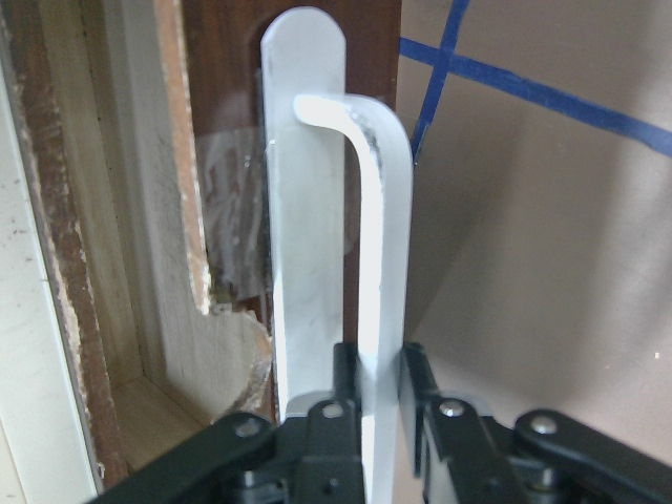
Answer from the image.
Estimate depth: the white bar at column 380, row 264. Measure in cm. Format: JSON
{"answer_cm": 13.0}

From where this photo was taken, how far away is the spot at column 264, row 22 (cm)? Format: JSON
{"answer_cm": 12.7}

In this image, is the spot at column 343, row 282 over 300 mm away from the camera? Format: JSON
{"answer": false}

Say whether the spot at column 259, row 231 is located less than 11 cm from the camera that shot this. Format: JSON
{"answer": false}

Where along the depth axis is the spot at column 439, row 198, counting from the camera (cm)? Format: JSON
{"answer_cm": 30.2}

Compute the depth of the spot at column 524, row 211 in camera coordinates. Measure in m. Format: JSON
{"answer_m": 0.268}

